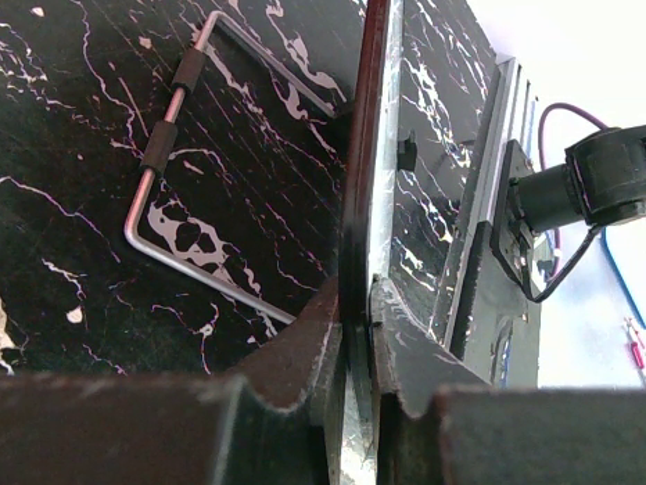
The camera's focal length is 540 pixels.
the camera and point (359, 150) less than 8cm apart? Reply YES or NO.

NO.

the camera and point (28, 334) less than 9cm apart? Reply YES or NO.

NO.

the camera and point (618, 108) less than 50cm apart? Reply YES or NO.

NO.

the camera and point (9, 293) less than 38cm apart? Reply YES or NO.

YES.

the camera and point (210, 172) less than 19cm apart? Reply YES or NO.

NO.

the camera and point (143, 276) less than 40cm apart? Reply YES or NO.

YES.

